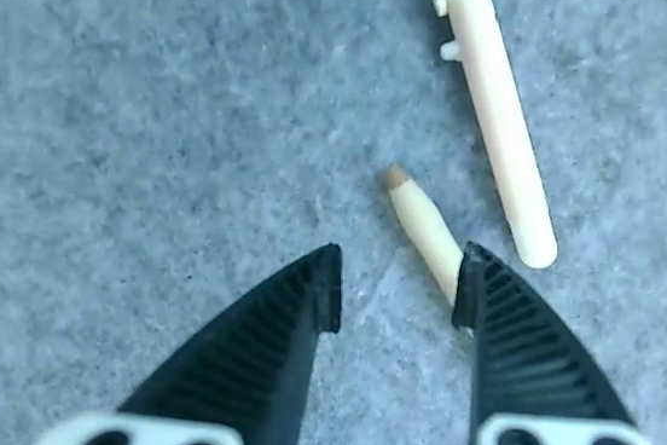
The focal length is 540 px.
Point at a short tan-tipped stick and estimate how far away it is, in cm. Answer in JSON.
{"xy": [422, 225], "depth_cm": 15.6}
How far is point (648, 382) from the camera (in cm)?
17.2
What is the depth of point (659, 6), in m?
0.157
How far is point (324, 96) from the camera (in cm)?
15.4
